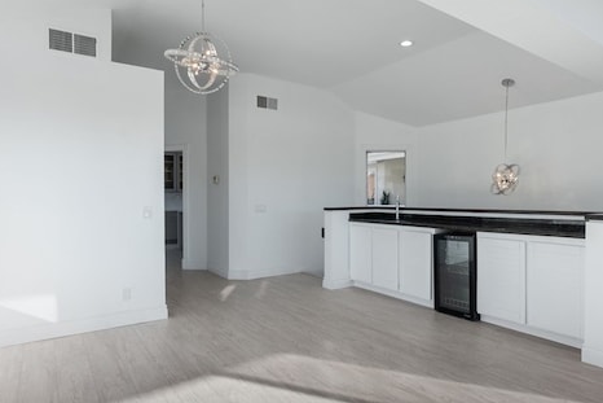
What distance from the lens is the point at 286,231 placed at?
665cm

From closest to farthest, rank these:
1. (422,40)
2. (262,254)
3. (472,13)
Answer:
(472,13), (422,40), (262,254)

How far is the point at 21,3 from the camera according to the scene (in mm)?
3540

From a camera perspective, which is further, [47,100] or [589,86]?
[589,86]

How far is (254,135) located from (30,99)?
3.04 metres

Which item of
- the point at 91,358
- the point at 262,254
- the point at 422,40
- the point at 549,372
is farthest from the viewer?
the point at 262,254

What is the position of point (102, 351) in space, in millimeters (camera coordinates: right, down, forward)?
(-1612, 1236, 3514)

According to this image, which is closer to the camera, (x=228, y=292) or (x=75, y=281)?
(x=75, y=281)

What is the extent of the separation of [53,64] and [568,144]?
6105 mm

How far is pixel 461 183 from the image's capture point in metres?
6.74

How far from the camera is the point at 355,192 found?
7.47 metres

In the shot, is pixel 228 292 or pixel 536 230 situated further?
pixel 228 292

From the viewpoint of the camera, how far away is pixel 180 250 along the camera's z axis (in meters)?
9.07

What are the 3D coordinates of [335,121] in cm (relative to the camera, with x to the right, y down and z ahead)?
(64, -144, 724)

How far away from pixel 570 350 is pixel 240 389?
266 centimetres

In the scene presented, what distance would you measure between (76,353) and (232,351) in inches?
49.4

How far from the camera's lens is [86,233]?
13.2 ft

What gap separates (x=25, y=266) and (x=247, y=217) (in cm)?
300

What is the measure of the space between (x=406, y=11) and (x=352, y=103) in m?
3.13

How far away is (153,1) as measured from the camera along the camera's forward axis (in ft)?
13.2

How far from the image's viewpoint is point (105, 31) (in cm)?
408

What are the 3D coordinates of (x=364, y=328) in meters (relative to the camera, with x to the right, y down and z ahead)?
(0.62, 1.23, 3.88)

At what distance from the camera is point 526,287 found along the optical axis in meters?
3.49
